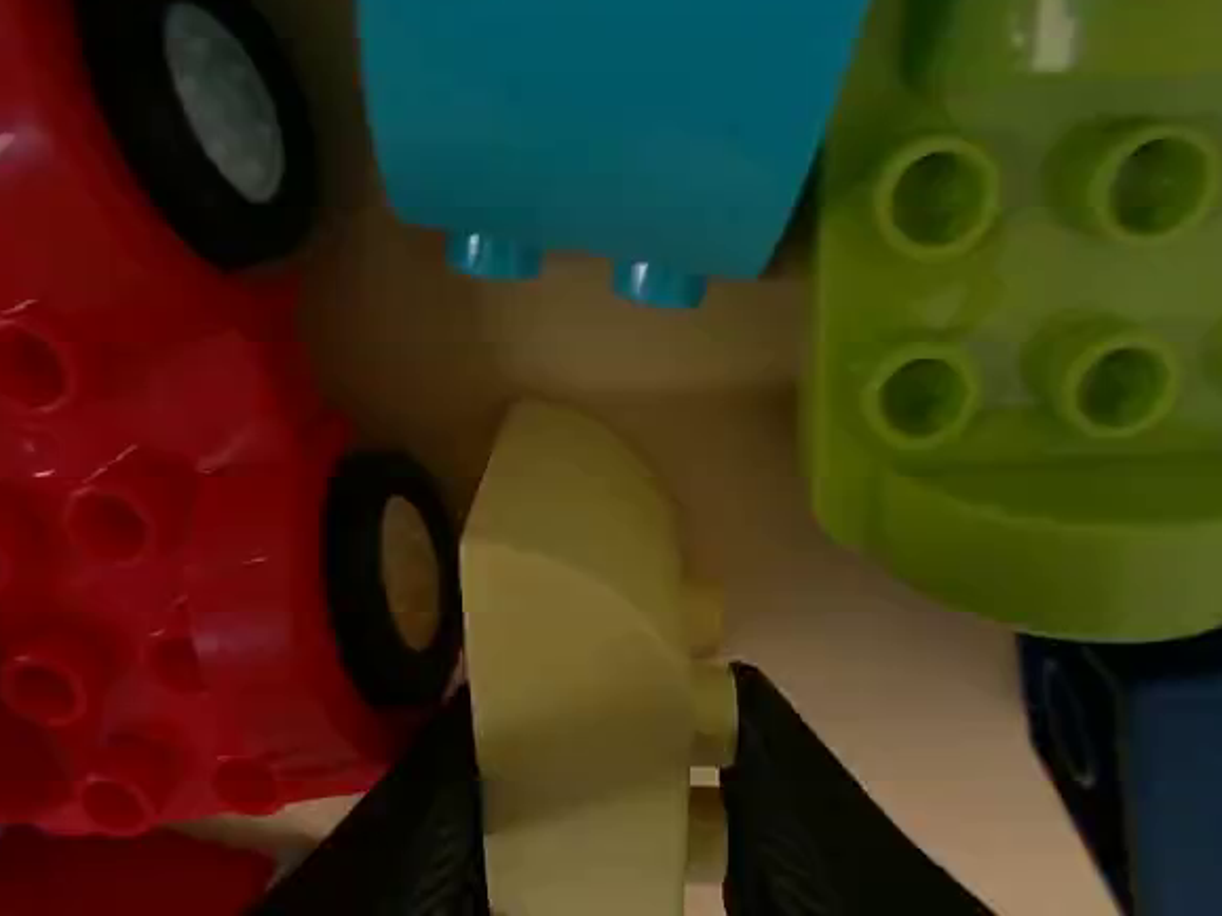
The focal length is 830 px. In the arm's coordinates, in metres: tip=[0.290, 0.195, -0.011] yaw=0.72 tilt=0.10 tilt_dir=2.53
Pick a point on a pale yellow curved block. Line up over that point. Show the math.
Pale yellow curved block: pixel (579, 729)
Spot straight below the gripper: (611, 716)
Error right in the image ~ -0.002 m
Error up in the image ~ 0.013 m
Image right, in the arm's axes = (cos(yaw), sin(yaw)) = (cos(0.72), sin(0.72)) = (0.752, 0.659)
Image up, in the arm's axes = (-sin(yaw), cos(yaw)) = (-0.659, 0.752)
Move = error right * image right + error up * image up = -0.002 * (0.752, 0.659) + 0.013 * (-0.659, 0.752) = (-0.010, 0.008) m
New position = tip + move = (0.290, 0.195) + (-0.010, 0.008) = (0.280, 0.203) m
Distance to move = sqrt((-0.010)**2 + 0.008**2) = 0.013 m
Lined up already (within 0.02 m)? 0.013 < 0.02, so yes
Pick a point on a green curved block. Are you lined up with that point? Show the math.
Green curved block: pixel (927, 503)
Spot straight below the gripper: (611, 716)
Error right in the image ~ 0.028 m
Error up in the image ~ 0.034 m
Image right, in the arm's axes = (cos(yaw), sin(yaw)) = (cos(0.72), sin(0.72)) = (0.752, 0.659)
Image up, in the arm's axes = (-sin(yaw), cos(yaw)) = (-0.659, 0.752)
Move = error right * image right + error up * image up = 0.028 * (0.752, 0.659) + 0.034 * (-0.659, 0.752) = (-0.001, 0.044) m
New position = tip + move = (0.290, 0.195) + (-0.001, 0.044) = (0.289, 0.239) m
Distance to move = sqrt((-0.001)**2 + 0.044**2) = 0.044 m
Lined up (within 0.02 m)? 0.044 >= 0.02, so no
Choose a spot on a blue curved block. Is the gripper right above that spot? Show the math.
Blue curved block: pixel (611, 72)
Spot straight below the gripper: (611, 716)
Error right in the image ~ 0.001 m
Error up in the image ~ 0.068 m
Image right, in the arm's axes = (cos(yaw), sin(yaw)) = (cos(0.72), sin(0.72)) = (0.752, 0.659)
Image up, in the arm's axes = (-sin(yaw), cos(yaw)) = (-0.659, 0.752)
Move = error right * image right + error up * image up = 0.001 * (0.752, 0.659) + 0.068 * (-0.659, 0.752) = (-0.044, 0.052) m
New position = tip + move = (0.290, 0.195) + (-0.044, 0.052) = (0.246, 0.247) m
Distance to move = sqrt((-0.044)**2 + 0.052**2) = 0.068 m
Lined up (within 0.02 m)? 0.068 >= 0.02, so no
